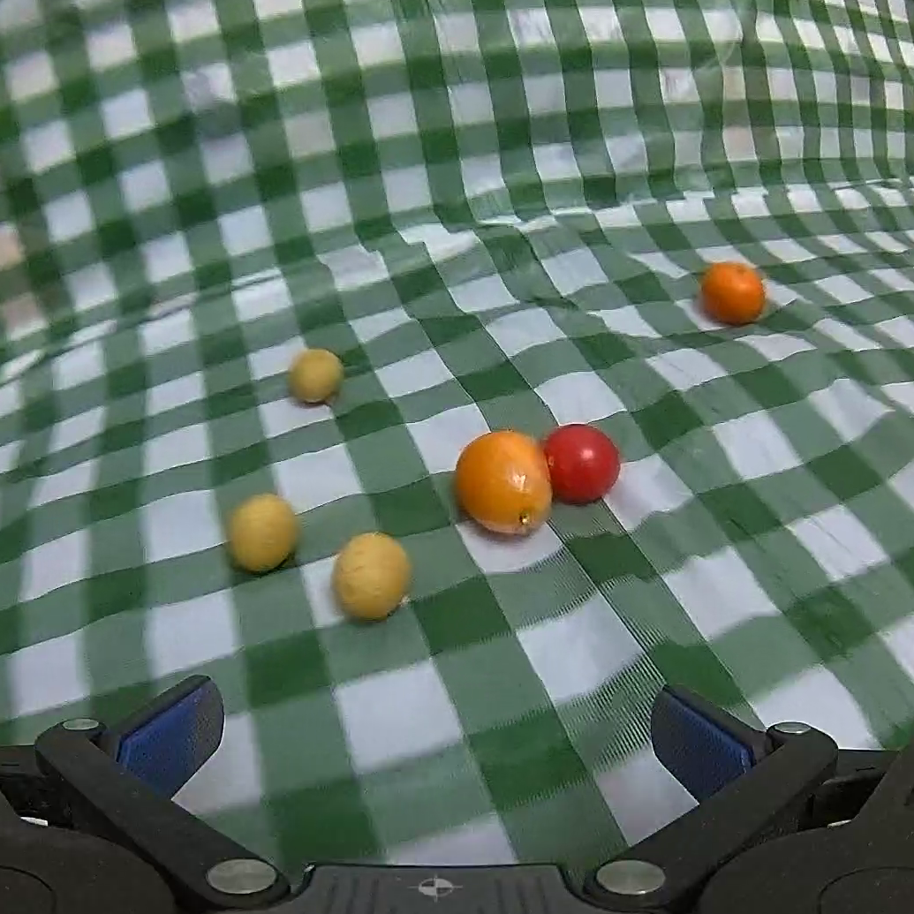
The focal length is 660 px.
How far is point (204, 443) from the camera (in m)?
0.30
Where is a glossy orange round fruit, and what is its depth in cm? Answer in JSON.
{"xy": [735, 294], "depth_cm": 31.5}
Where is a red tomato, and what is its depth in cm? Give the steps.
Pixel: (583, 462)
Endpoints: (575, 425), (592, 501)
Span in pixels = sqrt((592 - 575)^2 + (501 - 425)^2) = 78 px
Real span: about 3.0 cm
Distance from the camera = focal length * real span / span in pixels = 660 * 3.0 / 78 = 25.4 cm
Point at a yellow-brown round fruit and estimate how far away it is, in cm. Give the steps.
Pixel: (372, 565)
Endpoints: (350, 616), (390, 537)
Span in pixels = sqrt((390 - 350)^2 + (616 - 537)^2) = 89 px
Real span: about 2.9 cm
Distance from the camera = focal length * real span / span in pixels = 660 * 2.9 / 89 = 21.5 cm
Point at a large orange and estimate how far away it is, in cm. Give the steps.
Pixel: (499, 478)
Endpoints: (496, 432), (508, 534)
Span in pixels = sqrt((508 - 496)^2 + (534 - 432)^2) = 103 px
Real span: about 3.8 cm
Distance from the camera = focal length * real span / span in pixels = 660 * 3.8 / 103 = 24.3 cm
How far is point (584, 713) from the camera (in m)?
0.18
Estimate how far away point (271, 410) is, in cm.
30.8
